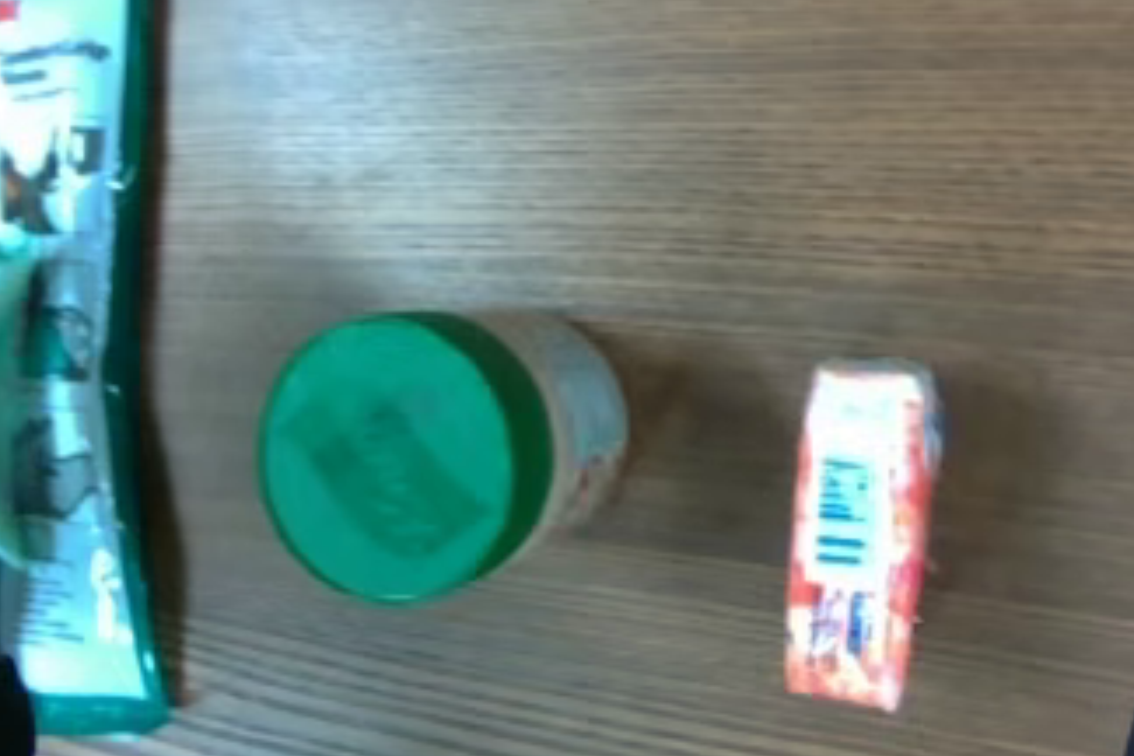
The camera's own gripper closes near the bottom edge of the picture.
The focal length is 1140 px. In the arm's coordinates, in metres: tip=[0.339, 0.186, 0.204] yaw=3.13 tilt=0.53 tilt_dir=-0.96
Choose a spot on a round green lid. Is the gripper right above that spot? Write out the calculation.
Round green lid: at (404, 421)
Where the gripper would land: (820, 469)
Gap right in the picture ≈ -0.088 m
Gap up in the picture ≈ 0.009 m
Picture right, in the arm's axes = (cos(yaw), sin(yaw)) = (cos(3.13), sin(3.13)) = (-1.000, 0.012)
Picture up, in the arm's axes = (-sin(yaw), cos(yaw)) = (-0.012, -1.000)
Move = gap right · picture right + gap up · picture up = -0.088 · (-1.000, 0.012) + 0.009 · (-0.012, -1.000) = (0.088, -0.010) m
Target = tip + move = (0.339, 0.186) + (0.088, -0.010) = (0.427, 0.176) m
Distance to move = √(0.088² + (-0.010)²) = 0.089 m
Lined up (within 0.02 m)? 0.089 ≥ 0.02, so no
